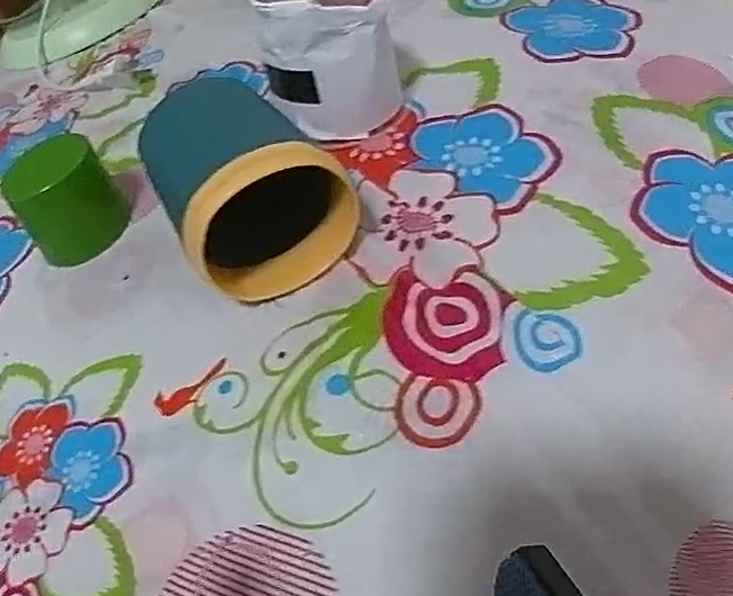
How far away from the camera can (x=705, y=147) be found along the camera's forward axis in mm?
284

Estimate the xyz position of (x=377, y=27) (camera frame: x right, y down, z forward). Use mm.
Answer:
(8, -123, 300)

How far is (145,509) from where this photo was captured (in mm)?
214

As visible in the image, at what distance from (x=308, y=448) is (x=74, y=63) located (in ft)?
1.40

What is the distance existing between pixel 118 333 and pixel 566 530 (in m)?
0.19

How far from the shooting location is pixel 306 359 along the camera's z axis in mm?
246

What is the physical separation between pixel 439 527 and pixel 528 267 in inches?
4.21

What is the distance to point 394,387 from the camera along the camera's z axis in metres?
0.23

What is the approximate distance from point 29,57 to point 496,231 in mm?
459

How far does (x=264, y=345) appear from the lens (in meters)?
0.25

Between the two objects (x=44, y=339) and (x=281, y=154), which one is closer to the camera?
(x=281, y=154)

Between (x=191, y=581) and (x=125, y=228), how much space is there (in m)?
0.19

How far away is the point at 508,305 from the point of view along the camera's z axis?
245mm

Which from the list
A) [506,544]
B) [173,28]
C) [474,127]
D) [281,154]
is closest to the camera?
[506,544]

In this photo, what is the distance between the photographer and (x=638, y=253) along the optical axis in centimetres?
25.0

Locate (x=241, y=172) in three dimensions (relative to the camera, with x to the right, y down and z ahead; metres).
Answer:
(-0.042, -0.044, 0.234)

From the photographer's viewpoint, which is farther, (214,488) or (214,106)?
(214,106)

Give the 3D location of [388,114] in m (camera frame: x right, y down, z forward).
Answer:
(0.013, -0.090, 0.333)

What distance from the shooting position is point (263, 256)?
277 millimetres

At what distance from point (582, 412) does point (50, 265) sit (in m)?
0.26

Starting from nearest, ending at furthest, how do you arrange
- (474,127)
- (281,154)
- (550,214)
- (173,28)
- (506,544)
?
(506,544)
(281,154)
(550,214)
(474,127)
(173,28)

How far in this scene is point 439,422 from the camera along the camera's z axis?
0.22 meters
